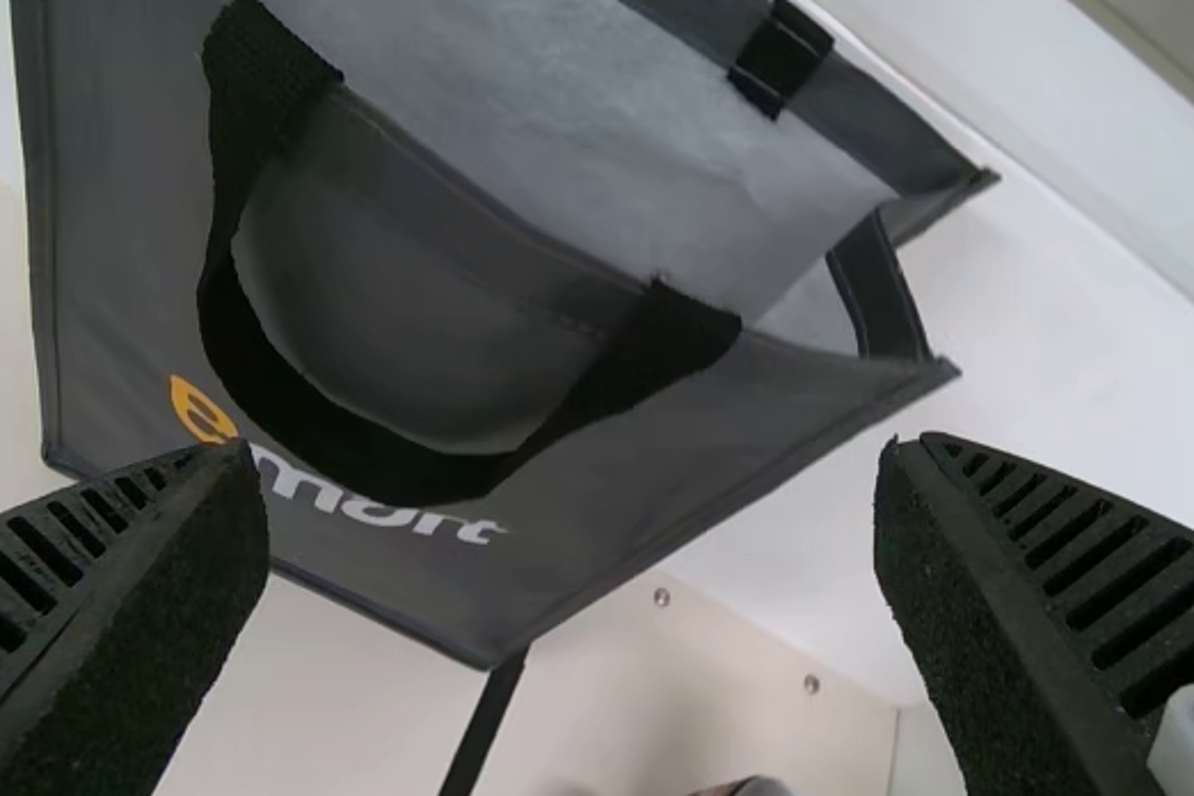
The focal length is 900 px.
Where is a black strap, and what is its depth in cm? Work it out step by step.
Position in the image: (787, 49)
Edges: (746, 96), (808, 19)
Span in the image = sqrt((808 - 746)^2 + (96 - 19)^2) = 99 px
Physical span: about 3.5 cm
Depth = focal length * physical span / span in the image = 900 * 3.5 / 99 = 31.8 cm
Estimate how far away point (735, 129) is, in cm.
35.0
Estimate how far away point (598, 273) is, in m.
0.222
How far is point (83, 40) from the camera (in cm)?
24.9
